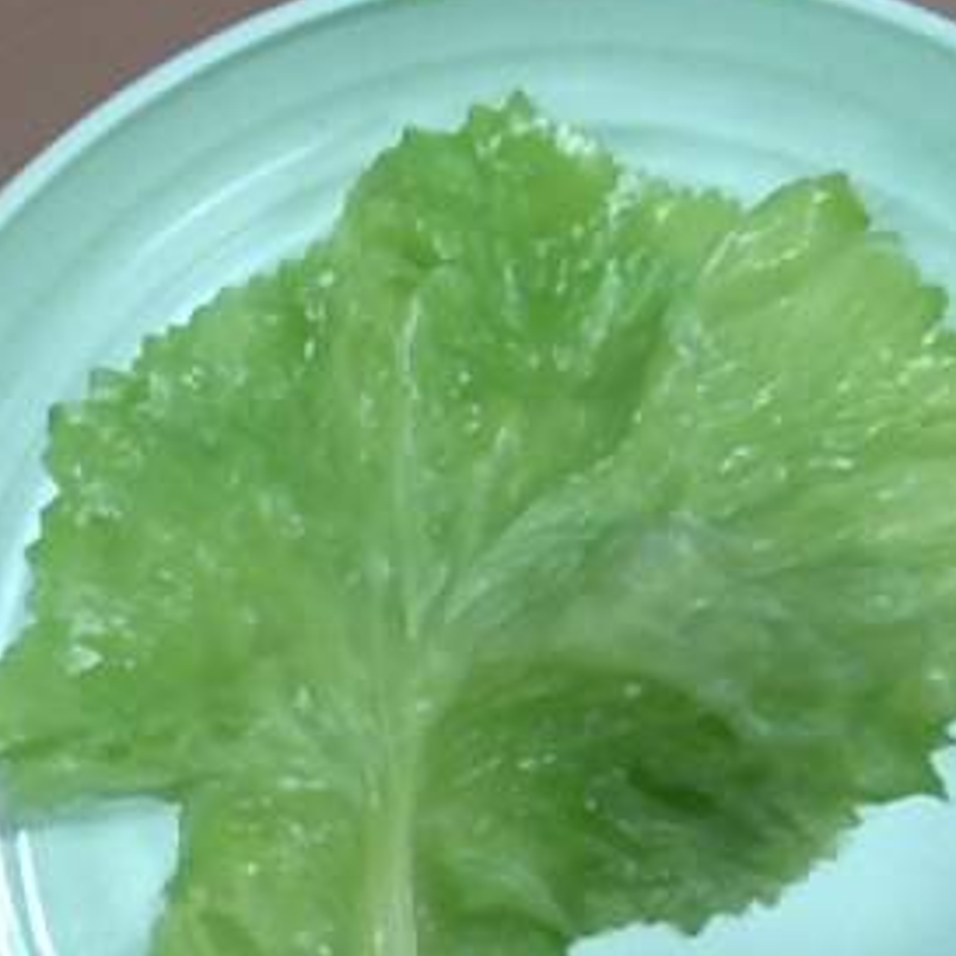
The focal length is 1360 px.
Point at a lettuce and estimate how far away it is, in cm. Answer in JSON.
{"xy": [506, 656], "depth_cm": 16.1}
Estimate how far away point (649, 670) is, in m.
0.15
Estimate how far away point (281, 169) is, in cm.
18.1
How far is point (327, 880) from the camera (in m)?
0.16
